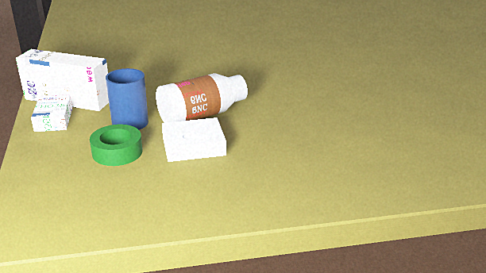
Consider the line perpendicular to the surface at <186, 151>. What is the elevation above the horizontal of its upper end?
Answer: 0°
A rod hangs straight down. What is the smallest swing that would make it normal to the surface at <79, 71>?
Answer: 90°
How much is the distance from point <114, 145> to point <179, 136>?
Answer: 7 centimetres
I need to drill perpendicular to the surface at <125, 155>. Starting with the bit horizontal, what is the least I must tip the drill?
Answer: 0°
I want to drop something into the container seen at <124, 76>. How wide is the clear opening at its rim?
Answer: 4 centimetres
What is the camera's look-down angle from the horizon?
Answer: 30°
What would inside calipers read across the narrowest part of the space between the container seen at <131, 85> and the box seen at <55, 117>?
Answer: 5 centimetres
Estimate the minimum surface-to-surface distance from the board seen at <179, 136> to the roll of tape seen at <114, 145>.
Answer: 2 centimetres
